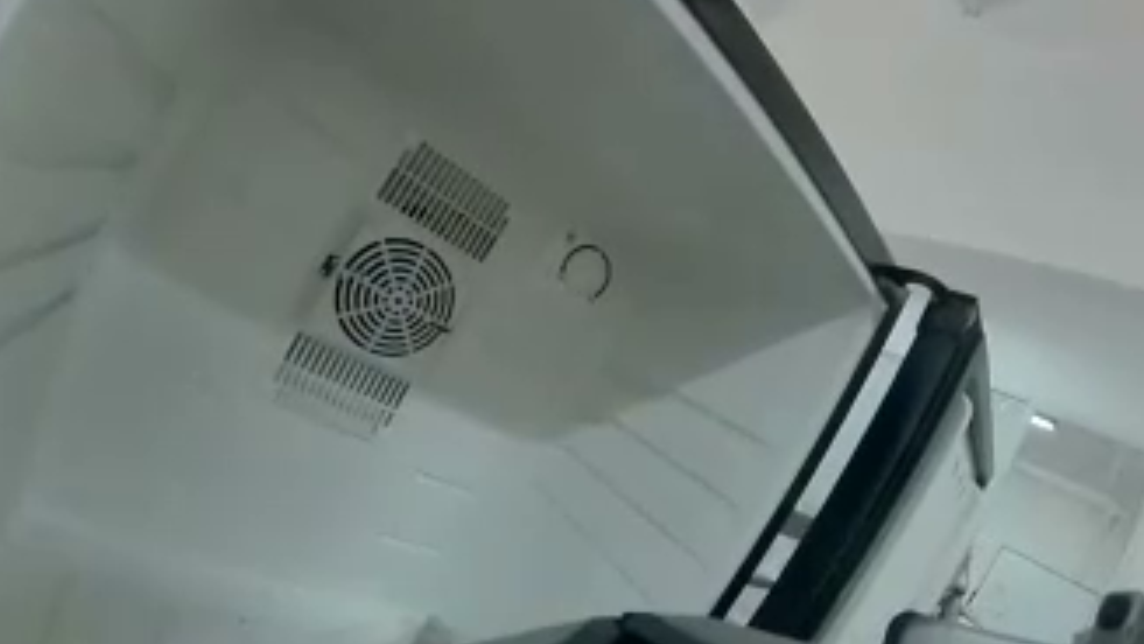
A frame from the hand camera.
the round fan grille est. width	8.4 cm
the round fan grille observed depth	35.7 cm
